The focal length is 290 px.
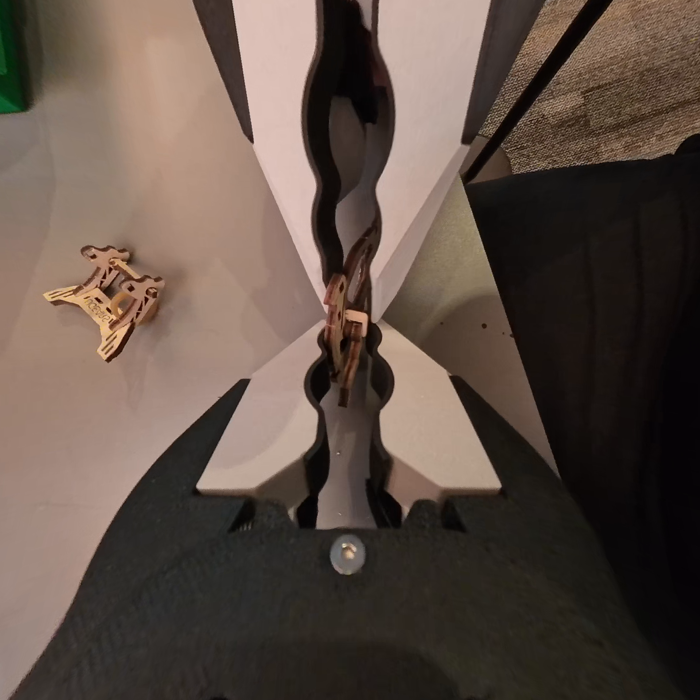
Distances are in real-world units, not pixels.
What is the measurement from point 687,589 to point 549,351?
0.146m

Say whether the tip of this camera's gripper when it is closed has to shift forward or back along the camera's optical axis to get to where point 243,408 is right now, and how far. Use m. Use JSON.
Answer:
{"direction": "back", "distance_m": 0.069}

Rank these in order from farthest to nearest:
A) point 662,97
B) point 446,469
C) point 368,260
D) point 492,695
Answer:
point 662,97 → point 368,260 → point 446,469 → point 492,695

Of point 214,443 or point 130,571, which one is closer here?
point 130,571

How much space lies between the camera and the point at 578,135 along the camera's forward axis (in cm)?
83.6

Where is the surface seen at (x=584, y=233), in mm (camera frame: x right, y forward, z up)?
(148, 185, 73)

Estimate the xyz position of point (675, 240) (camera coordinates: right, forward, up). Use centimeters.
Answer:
(19.2, 17.3, 6.5)

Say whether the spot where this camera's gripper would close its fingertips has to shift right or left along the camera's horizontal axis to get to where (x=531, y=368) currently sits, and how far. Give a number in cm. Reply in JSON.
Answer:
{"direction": "right", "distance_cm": 11.0}

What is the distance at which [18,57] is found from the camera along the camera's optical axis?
6.09 inches

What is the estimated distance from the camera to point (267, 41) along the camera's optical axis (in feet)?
0.258

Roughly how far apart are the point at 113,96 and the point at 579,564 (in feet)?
0.858

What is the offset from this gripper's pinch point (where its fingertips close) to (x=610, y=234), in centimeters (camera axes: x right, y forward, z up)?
(16.1, 3.1, 5.6)

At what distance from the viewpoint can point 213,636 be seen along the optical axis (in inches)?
1.60

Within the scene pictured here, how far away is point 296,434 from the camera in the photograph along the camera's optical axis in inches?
2.95

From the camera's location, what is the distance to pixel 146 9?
156 millimetres

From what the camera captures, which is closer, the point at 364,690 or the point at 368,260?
the point at 364,690

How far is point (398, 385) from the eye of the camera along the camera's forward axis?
9.0 cm

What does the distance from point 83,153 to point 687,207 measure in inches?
13.63

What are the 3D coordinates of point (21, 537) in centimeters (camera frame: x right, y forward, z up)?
(-17.9, 16.0, -10.2)

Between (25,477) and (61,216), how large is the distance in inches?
5.61

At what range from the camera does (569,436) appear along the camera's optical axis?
6.83 inches

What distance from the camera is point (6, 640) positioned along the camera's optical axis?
0.161 m

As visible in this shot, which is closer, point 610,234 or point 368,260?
point 368,260

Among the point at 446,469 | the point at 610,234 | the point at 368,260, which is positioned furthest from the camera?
the point at 610,234

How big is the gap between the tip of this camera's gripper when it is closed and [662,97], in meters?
1.329

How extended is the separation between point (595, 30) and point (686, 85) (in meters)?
0.304

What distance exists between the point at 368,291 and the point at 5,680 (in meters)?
0.287
